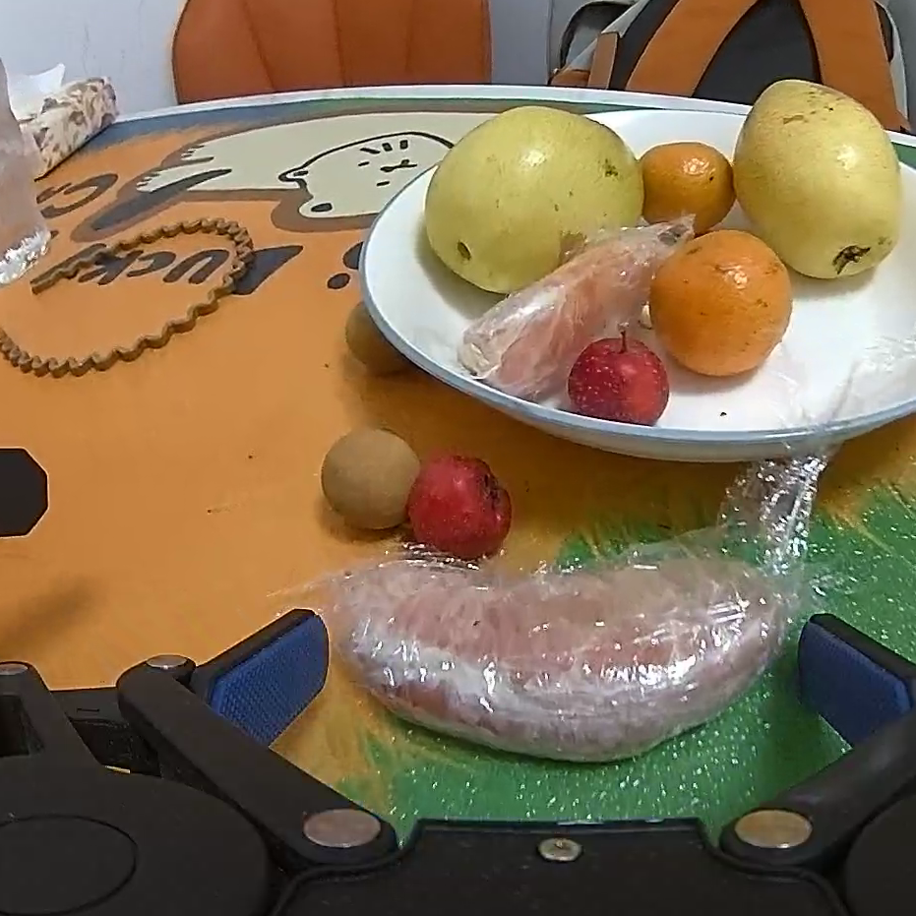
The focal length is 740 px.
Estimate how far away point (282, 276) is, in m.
0.293
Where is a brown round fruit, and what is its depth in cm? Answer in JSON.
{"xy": [367, 476], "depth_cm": 17.9}
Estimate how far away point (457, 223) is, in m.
0.219
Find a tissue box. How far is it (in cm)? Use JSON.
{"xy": [67, 112], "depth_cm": 49.6}
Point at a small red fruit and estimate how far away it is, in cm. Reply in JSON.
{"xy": [618, 383], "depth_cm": 18.5}
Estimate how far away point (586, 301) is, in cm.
19.0
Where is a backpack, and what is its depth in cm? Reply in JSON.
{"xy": [736, 19], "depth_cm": 60.8}
